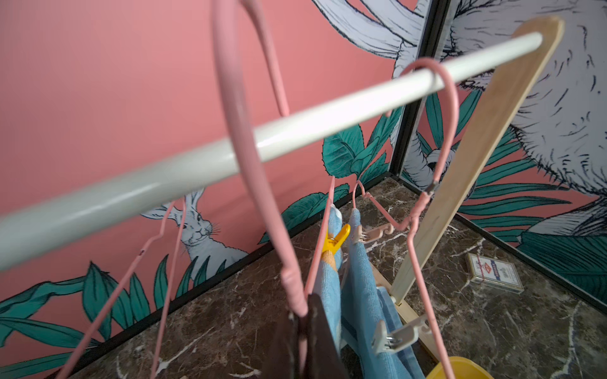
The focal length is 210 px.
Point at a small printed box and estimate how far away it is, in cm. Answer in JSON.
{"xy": [494, 273], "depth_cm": 45.9}
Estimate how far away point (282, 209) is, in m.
0.576
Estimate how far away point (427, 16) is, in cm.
52.1
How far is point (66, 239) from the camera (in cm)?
5.8
